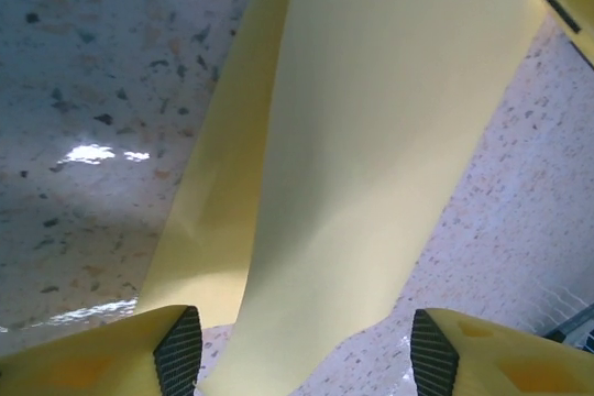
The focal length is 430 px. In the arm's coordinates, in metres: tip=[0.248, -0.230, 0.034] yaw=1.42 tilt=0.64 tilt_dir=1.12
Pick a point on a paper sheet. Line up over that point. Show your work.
Paper sheet: at (414, 18)
Where the gripper would land: (250, 255)
Gap right in the image ≈ 0.048 m
Gap up in the image ≈ 0.052 m
Image right, in the arm's axes = (cos(yaw), sin(yaw)) = (cos(1.42), sin(1.42)) = (0.150, 0.989)
Image up, in the arm's axes = (-sin(yaw), cos(yaw)) = (-0.989, 0.150)
Move = gap right × image right + gap up × image up = 0.048 × (0.150, 0.989) + 0.052 × (-0.989, 0.150) = (-0.044, 0.055) m
Target = tip + move = (0.248, -0.230) + (-0.044, 0.055) = (0.204, -0.175) m
Length of the move = √((-0.044)² + 0.055²) = 0.070 m
Lined up already (within 0.02 m)? 0.070 ≥ 0.02, so no
